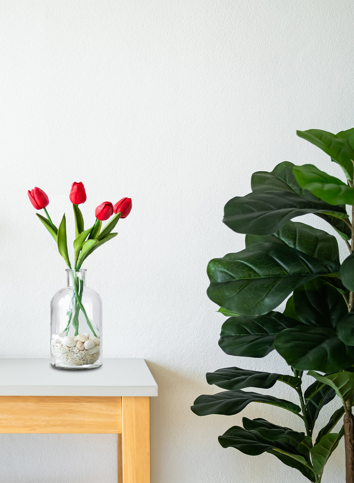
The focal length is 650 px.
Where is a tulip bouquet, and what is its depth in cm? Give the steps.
Pixel: (80, 253)
Edges: (80, 182), (81, 363)
Apparent size = √((81 - 80)² + (363 - 182)²) = 181 px
Physical size ≈ 33.2 cm
Distance from the camera = focal length × physical size / apparent size = 650 × 33.2 / 181 = 119.2 cm
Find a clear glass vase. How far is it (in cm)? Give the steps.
Pixel: (76, 325)
Edges: (76, 270), (76, 368)
Apparent size = 368 - 270 = 98 px
Physical size ≈ 17.9 cm
Distance from the camera = focal length × physical size / apparent size = 650 × 17.9 / 98 = 118.7 cm
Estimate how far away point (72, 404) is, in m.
1.09
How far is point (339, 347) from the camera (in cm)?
94.4
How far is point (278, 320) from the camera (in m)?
1.08
